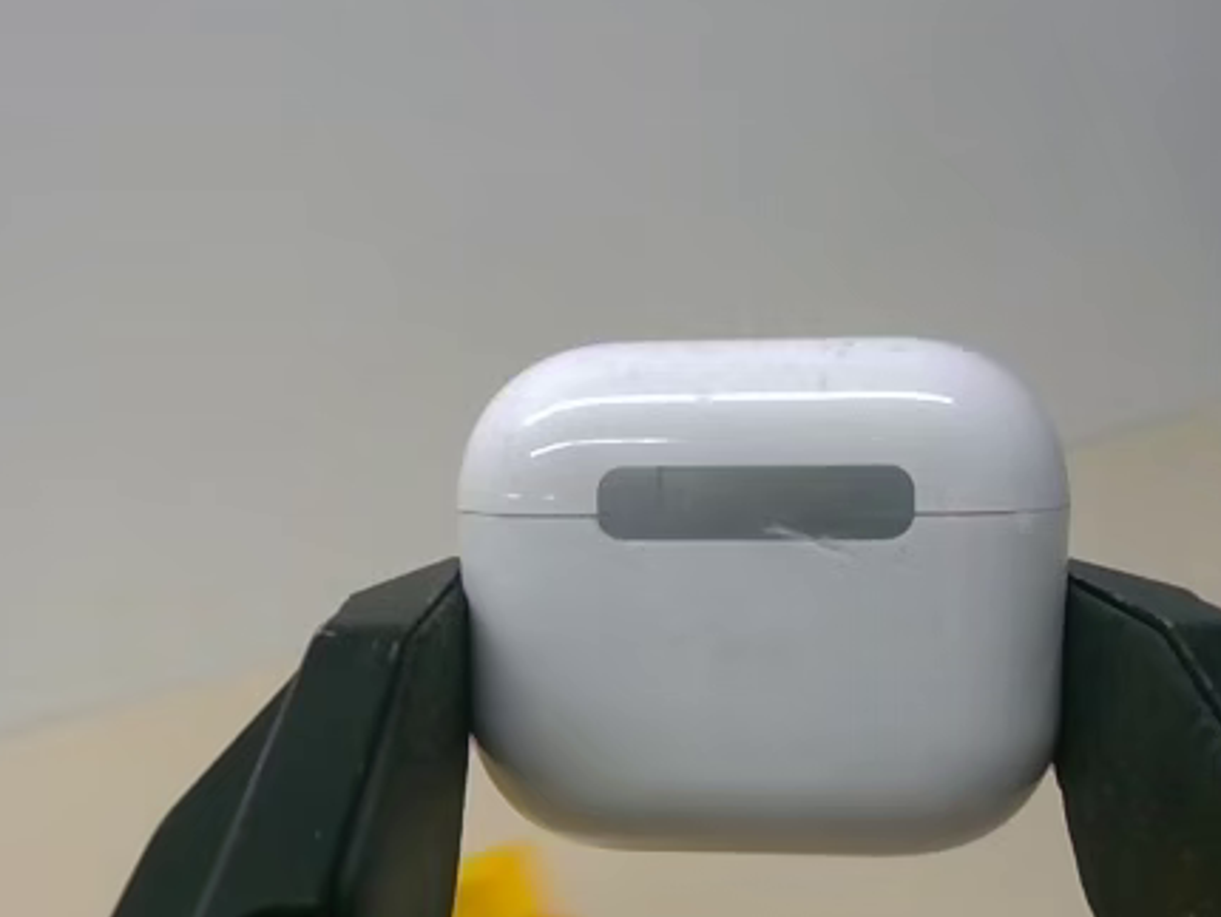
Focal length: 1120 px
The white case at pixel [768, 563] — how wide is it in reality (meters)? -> 0.047 meters
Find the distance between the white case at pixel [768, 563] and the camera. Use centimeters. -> 8.7 centimeters
